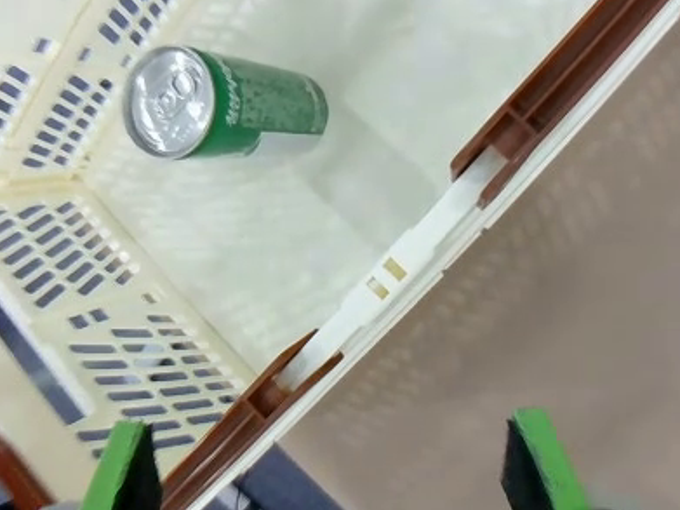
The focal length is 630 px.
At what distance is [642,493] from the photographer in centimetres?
34.5

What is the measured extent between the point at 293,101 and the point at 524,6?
143 mm

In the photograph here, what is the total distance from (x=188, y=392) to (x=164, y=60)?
0.199 meters

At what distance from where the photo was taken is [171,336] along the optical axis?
39.5 cm

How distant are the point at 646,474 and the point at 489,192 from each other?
28.1cm

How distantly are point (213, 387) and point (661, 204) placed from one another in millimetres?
293

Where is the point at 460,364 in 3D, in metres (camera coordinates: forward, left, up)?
(0.376, -0.073, -0.067)

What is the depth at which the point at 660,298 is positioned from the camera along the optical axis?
329mm

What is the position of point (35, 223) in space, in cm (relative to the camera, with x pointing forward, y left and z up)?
(38.3, 20.0, 2.1)

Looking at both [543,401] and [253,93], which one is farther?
[543,401]

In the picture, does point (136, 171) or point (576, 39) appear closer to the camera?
point (576, 39)

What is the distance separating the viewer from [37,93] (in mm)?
344

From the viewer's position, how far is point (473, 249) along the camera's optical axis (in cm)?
36.2

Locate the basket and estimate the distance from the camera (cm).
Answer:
(614, 0), 13.7 cm

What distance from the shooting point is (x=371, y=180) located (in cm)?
37.8

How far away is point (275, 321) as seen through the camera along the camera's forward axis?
41.2 cm

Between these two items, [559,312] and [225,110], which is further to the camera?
[559,312]

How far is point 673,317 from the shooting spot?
32.7cm
